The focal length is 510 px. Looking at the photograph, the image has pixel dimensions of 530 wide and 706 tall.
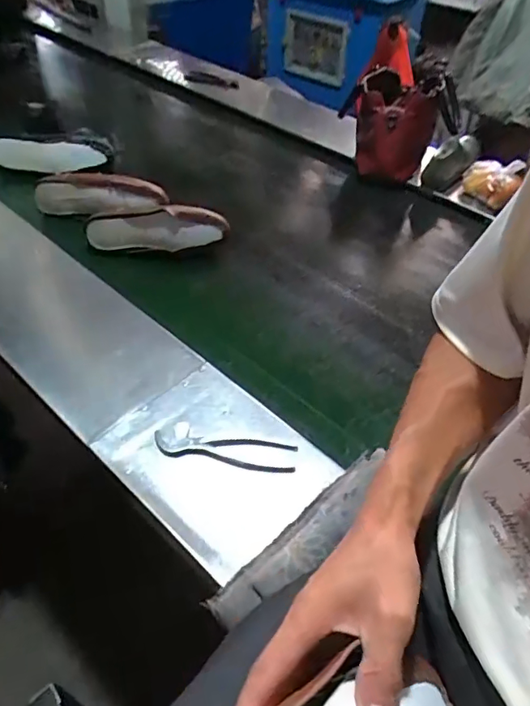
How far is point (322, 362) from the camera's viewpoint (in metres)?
0.86

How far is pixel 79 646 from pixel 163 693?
0.20 m

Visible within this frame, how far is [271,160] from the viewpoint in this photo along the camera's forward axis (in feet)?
4.71

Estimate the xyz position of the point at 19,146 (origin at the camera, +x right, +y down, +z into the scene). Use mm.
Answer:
(-560, -471, 1167)

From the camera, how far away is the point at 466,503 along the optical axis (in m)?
0.38

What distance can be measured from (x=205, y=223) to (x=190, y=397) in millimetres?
400

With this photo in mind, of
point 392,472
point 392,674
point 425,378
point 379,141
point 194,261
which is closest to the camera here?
point 392,674

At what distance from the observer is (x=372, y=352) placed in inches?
34.15

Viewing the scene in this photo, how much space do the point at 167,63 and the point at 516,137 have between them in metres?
1.46

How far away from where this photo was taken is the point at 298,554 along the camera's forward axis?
555 millimetres

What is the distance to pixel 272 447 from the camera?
2.325ft

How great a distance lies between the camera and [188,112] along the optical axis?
1.75 meters

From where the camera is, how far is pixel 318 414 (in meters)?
0.76

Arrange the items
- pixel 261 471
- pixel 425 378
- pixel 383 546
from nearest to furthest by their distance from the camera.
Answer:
pixel 383 546 → pixel 425 378 → pixel 261 471

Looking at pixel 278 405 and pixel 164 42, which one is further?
pixel 164 42

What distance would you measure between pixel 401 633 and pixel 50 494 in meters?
0.92

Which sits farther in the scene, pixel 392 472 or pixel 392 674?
pixel 392 472

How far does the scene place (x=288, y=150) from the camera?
1.48 meters

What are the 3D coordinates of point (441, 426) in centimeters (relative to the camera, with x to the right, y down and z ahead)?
(13.9, 5.8, 40.2)

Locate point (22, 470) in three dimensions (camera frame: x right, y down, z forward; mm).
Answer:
(-484, 235, 1019)

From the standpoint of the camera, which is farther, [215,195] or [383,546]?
[215,195]

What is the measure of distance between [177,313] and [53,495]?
1.540ft

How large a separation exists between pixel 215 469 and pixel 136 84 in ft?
4.22
